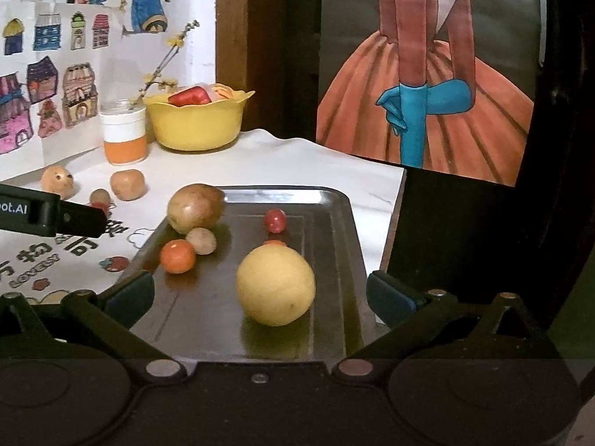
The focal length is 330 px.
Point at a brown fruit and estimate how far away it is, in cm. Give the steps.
Pixel: (196, 205)
Opposite edges: (167, 214), (224, 200)
Apparent span = sqrt((224 - 167)**2 + (214 - 200)**2) = 59 px
Actual span ~ 6.3 cm
Depth = focal length * actual span / apparent span = 330 * 6.3 / 59 = 35.2 cm
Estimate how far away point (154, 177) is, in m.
0.499
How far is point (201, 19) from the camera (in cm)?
67.7
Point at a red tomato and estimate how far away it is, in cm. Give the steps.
Pixel: (177, 259)
Opposite edges: (172, 240), (183, 272)
Apparent span = sqrt((183 - 172)**2 + (272 - 240)**2) = 34 px
Actual span ~ 3.0 cm
Depth = focal length * actual span / apparent span = 330 * 3.0 / 34 = 29.1 cm
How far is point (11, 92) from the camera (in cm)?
35.3
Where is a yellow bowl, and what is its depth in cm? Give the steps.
Pixel: (211, 126)
Opposite edges: (152, 123), (241, 119)
Apparent span = sqrt((241 - 152)**2 + (123 - 119)**2) = 89 px
Actual span ~ 16.4 cm
Depth = focal length * actual span / apparent span = 330 * 16.4 / 89 = 60.8 cm
